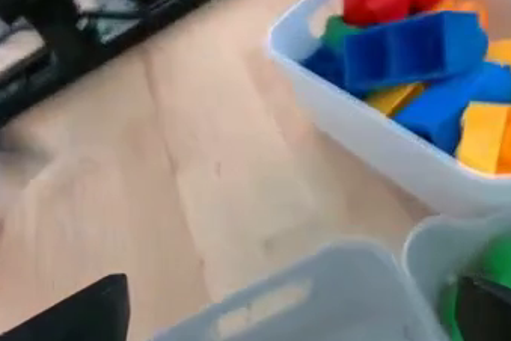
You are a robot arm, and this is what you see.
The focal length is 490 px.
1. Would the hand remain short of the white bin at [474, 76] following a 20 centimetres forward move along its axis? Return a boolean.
False
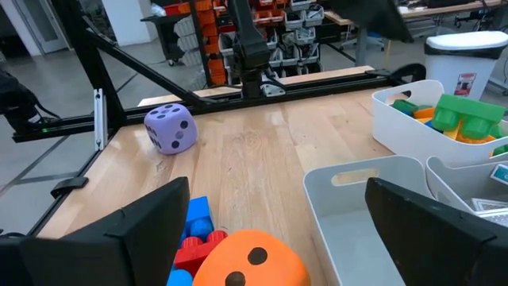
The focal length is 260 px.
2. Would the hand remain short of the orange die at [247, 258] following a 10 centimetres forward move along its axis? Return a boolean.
False
